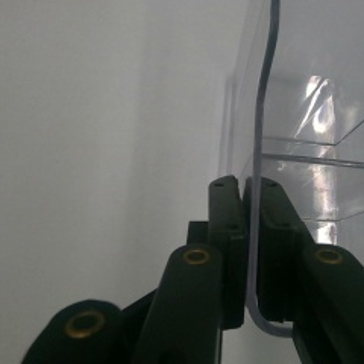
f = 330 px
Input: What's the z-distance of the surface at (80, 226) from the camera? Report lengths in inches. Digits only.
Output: 6.9
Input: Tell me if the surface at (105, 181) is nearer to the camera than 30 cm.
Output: Yes
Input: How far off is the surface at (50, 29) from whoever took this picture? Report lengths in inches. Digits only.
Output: 7.9
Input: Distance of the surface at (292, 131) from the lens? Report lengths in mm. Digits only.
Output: 188
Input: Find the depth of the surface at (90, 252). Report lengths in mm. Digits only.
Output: 171
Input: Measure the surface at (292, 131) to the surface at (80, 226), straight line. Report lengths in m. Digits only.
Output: 0.128
